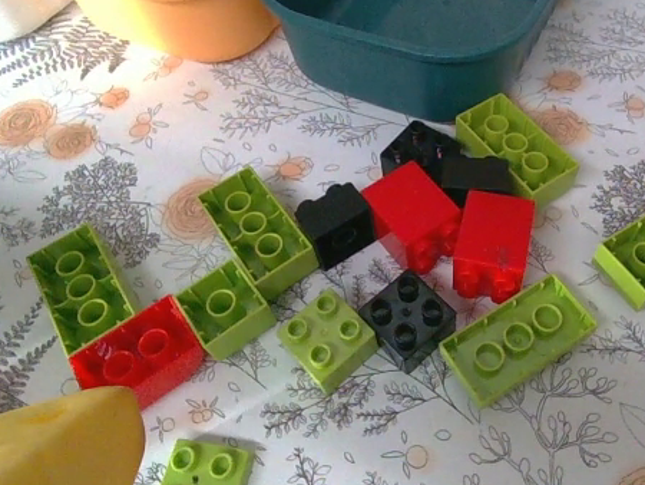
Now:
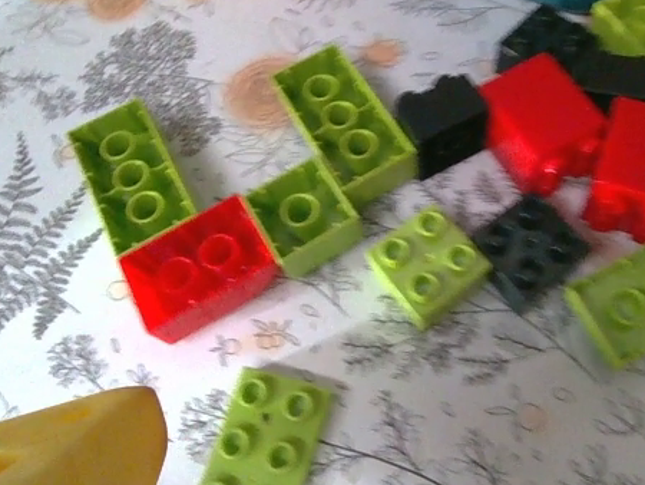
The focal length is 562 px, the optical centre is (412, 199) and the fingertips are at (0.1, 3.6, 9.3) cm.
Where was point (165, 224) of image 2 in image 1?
[109, 325]
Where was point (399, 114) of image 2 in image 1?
[300, 218]
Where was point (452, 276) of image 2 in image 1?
[343, 345]
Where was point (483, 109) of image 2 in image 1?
[365, 209]
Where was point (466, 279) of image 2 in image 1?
[355, 346]
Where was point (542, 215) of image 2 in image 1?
[414, 289]
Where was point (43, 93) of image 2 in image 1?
[5, 225]
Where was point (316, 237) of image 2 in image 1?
[234, 324]
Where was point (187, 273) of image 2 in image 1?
[127, 363]
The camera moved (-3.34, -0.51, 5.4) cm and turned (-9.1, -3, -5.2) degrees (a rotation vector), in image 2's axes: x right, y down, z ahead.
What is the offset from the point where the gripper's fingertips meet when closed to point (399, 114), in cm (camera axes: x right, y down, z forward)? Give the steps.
Same point in image 1: (300, 218)
Lens distortion: small
Without the rotation = (300, 218) rotated by (9.1, 3, 5.2) degrees = (332, 120)
Disparity in x = 332 - 399 = -67 px
Pixels from centre = 332 - 412 = -80 px
Depth = (focal length * move right - pixels from centre * move ahead) / disparity = (562 * (-3.34) - (-80) * 5.4) / (-67) = (-1877.08 - (-432)) / (-67) = -1445.08 / (-67) = 21.6 cm
Right of the camera = (x - centre x) * depth / focal length = (399 - 412) * 21.6 / 562 = -0.5 cm
Down from the camera = (y - centre y) * depth / focal length = (114 - 199) * 21.6 / 562 = -3.3 cm
Offset = (right, down, depth) - fingertips = (-0.5, -3.3, 21.6) - (0.1, 3.6, 9.3) = (-0.6, -6.9, 12.3) cm
Between the fingers? no
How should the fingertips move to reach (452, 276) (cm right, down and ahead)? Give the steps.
Same point in image 1: (343, 345)
Lens distortion: small
Without the rotation = (343, 345) rotated by (9.1, 3, 5.2) degrees = (366, 247)
Disparity in x = 366 - 452 = -86 px
Pixels from centre = 366 - 412 = -46 px
Depth = (focal length * move right - pixels from centre * move ahead) / disparity = (562 * (-3.34) - (-46) * 5.4) / (-86) = (-1877.08 - (-248.4)) / (-86) = -1628.68 / (-86) = 18.9 cm
Right of the camera = (x - centre x) * depth / focal length = (452 - 412) * 18.9 / 562 = 1.3 cm
Down from the camera = (y - centre y) * depth / focal length = (276 - 199) * 18.9 / 562 = 2.6 cm
Offset = (right, down, depth) - fingertips = (1.3, 2.6, 18.9) - (0.1, 3.6, 9.3) = (1.2, -1.0, 9.6) cm
Between the fingers? no
